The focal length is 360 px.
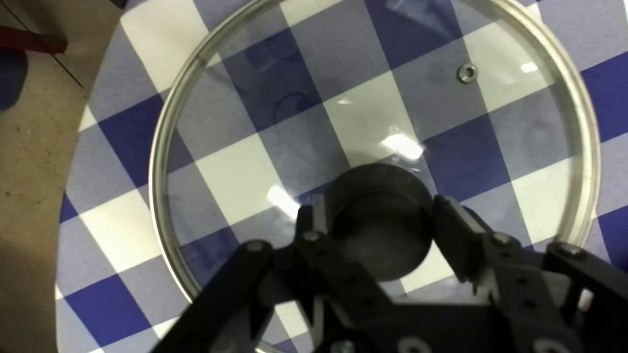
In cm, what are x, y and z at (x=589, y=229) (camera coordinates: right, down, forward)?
(15.5, 2.9, 20.4)

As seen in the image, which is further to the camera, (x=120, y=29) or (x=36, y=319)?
(x=36, y=319)

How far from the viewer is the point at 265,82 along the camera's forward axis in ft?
0.645

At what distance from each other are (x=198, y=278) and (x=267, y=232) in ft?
0.181

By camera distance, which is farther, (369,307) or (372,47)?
(372,47)

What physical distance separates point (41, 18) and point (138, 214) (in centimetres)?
98.7

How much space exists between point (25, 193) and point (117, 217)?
1.055 meters

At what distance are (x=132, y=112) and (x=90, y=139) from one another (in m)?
0.031

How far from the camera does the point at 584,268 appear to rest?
0.109 metres

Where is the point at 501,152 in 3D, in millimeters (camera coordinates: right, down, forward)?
(106, -14, 205)

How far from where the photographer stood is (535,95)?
196 millimetres

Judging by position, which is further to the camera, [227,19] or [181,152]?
[181,152]

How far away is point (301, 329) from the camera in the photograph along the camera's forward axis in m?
0.238

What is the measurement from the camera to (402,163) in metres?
0.207

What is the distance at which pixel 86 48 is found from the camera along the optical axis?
92.0 centimetres

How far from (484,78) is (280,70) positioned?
4.32 inches

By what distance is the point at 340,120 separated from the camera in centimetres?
20.1

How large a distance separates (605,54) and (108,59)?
0.266 metres

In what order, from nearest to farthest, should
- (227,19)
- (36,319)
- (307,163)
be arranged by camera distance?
(227,19)
(307,163)
(36,319)

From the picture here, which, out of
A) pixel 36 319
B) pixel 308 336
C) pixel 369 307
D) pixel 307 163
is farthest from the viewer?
pixel 36 319

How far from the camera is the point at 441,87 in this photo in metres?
0.195

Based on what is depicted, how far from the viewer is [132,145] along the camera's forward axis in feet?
0.684

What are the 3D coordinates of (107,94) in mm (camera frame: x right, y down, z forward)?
(-116, -47, 201)
